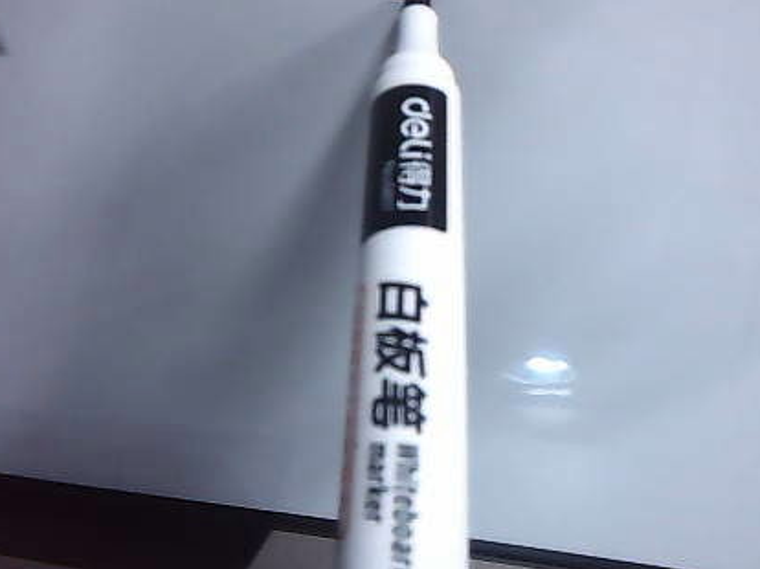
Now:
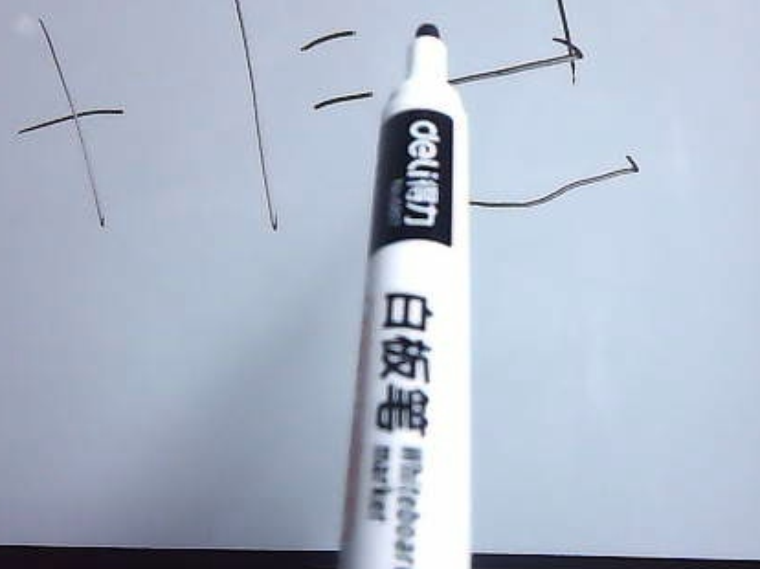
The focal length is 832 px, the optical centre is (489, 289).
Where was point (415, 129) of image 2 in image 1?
moved
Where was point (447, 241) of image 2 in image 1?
moved
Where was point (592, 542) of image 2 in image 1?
[699, 558]
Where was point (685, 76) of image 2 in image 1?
out of view
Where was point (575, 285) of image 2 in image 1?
[708, 196]
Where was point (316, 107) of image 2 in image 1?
out of view
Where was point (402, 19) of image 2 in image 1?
out of view
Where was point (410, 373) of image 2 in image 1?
moved
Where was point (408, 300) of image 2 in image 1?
moved
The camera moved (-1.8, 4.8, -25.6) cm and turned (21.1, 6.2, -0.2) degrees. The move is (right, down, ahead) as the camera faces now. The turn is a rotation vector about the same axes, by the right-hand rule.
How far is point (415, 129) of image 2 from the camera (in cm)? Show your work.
In image 1: it moved, so can't triangulate
Estimated depth ≈ 12.6 cm
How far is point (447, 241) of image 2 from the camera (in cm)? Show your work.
In image 1: it moved, so can't triangulate
Estimated depth ≈ 11.5 cm
